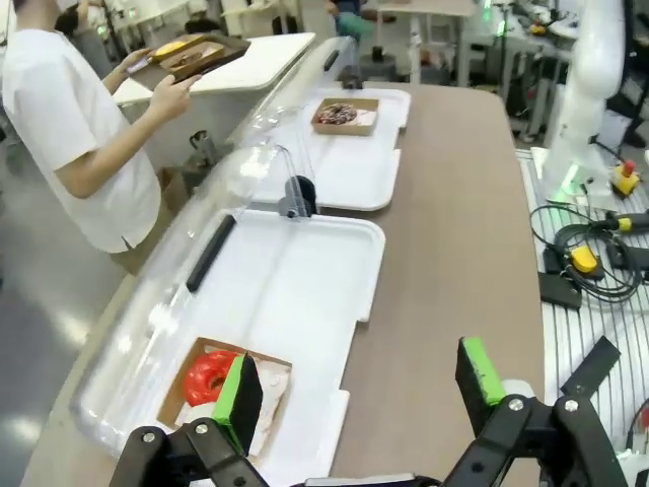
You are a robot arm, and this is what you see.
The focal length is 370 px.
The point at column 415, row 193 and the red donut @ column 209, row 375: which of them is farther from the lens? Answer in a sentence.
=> As for the point at column 415, row 193 and the red donut @ column 209, row 375, the farther away is the point at column 415, row 193.
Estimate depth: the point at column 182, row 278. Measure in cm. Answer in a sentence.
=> The camera sees the point at column 182, row 278 at a depth of 33.9 centimetres.
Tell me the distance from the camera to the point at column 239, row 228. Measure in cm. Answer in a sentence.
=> The distance between the lens and the point at column 239, row 228 is 63.6 centimetres.
